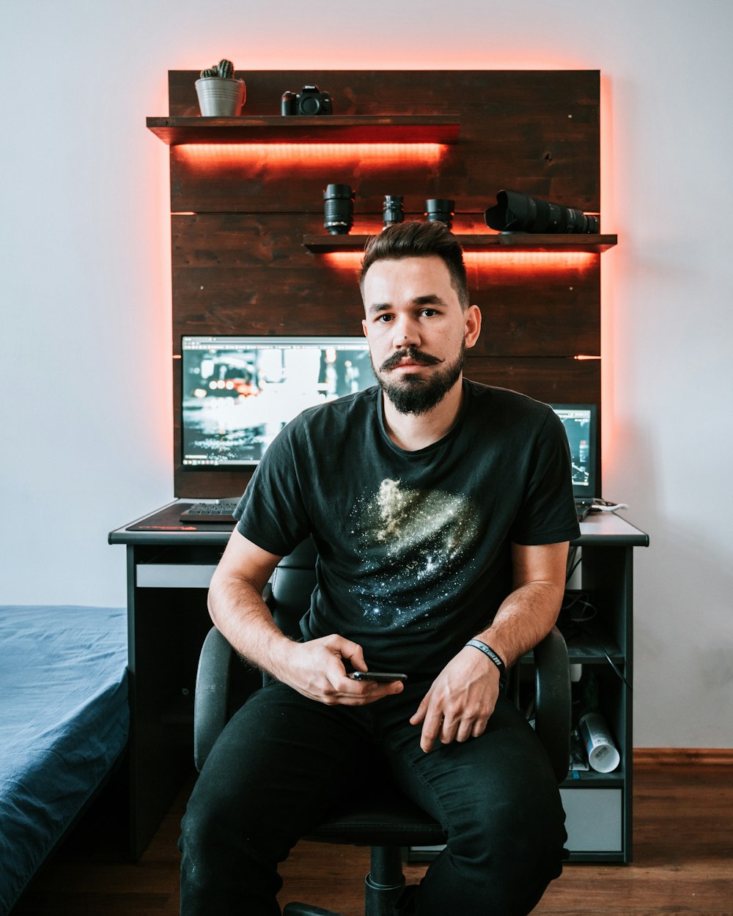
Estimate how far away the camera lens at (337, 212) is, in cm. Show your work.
Endpoints: (339, 183), (339, 234)
Physical size ≈ 15.3 cm
Size in the image = 234 - 183 = 51 px
Focal length ≈ 820 px
Distance = focal length * physical size / size in the image = 820 * 15.3 / 51 = 246.0 cm
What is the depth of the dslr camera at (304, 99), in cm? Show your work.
Endpoints: (281, 101), (332, 100)
Physical size ≈ 15.1 cm
Size in the image = sqrt((332 - 281)^2 + (101 - 100)^2) = 51 px
Distance = focal length * physical size / size in the image = 820 * 15.1 / 51 = 242.8 cm
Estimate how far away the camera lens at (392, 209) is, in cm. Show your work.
Endpoints: (388, 194), (388, 226)
Physical size ≈ 9.4 cm
Size in the image = 226 - 194 = 32 px
Distance = focal length * physical size / size in the image = 820 * 9.4 / 32 = 240.9 cm
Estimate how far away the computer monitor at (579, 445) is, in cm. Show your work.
Endpoints: (574, 404), (577, 498)
Physical size ≈ 28.3 cm
Size in the image = sqrt((577 - 574)^2 + (498 - 404)^2) = 94 px
Distance = focal length * physical size / size in the image = 820 * 28.3 / 94 = 246.9 cm
